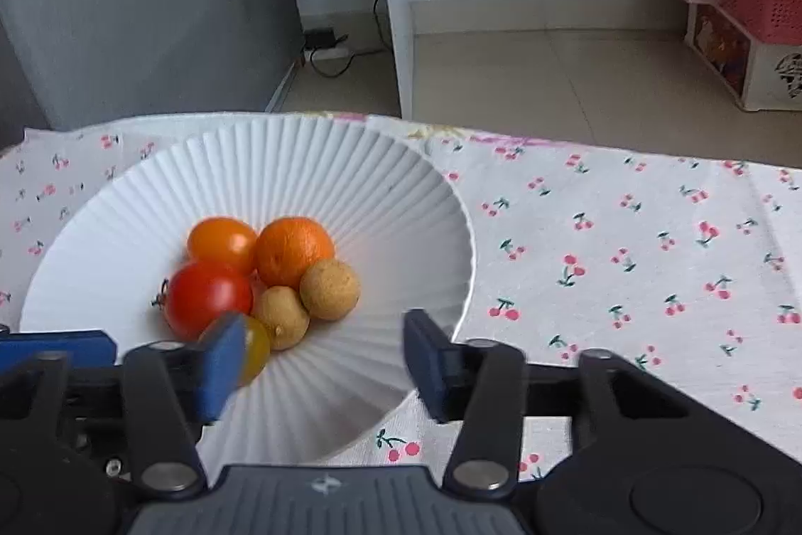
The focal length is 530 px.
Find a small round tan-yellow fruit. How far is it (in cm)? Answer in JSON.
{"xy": [329, 285], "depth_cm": 20.8}
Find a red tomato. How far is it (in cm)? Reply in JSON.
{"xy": [204, 292], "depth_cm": 21.8}
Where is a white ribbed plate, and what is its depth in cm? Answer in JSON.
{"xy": [393, 218], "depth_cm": 24.3}
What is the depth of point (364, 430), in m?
0.153
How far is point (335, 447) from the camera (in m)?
0.151
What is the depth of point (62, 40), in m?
0.434
